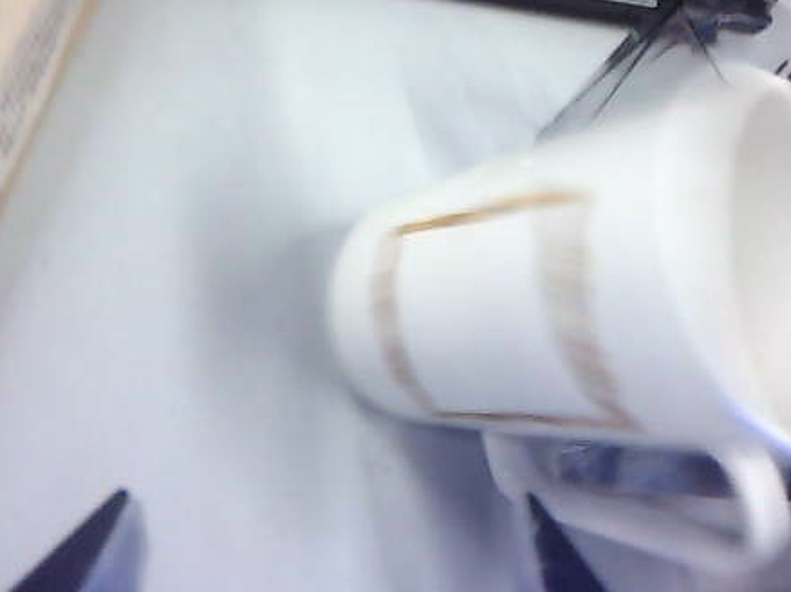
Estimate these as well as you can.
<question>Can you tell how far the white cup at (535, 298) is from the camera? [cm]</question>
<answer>About 15.9 centimetres</answer>
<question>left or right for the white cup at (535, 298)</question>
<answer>Right</answer>
